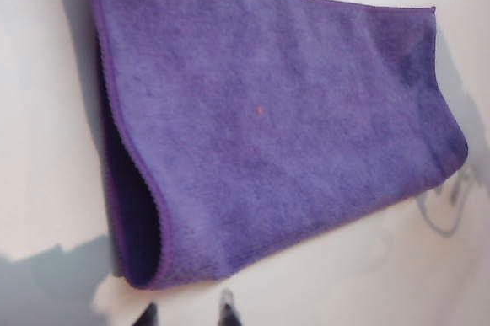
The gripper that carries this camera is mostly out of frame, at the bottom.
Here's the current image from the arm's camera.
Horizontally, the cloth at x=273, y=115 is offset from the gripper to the right.
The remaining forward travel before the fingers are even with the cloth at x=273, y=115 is 14.5 cm.
